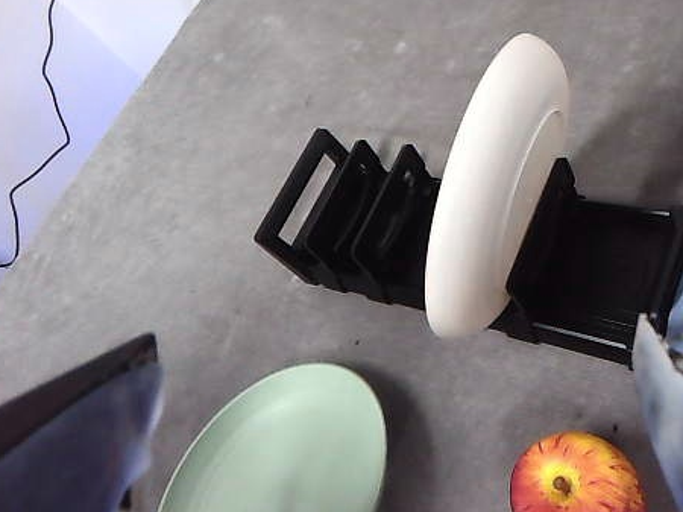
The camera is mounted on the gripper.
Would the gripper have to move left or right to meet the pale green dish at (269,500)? Going by the photo, left.
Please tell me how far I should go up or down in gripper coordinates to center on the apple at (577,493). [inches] The gripper should go 7.8 in down.
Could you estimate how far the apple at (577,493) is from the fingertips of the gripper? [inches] Around 11.1 in, I'd say.
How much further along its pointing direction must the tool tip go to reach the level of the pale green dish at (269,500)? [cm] 28.8 cm or so.
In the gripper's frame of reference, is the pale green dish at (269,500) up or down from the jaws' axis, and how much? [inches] You'd move 12.1 in down.
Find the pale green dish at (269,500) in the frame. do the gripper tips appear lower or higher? In the frame, the gripper tips appear higher than the pale green dish at (269,500).
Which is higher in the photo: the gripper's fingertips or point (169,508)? The gripper's fingertips are higher in the photo.
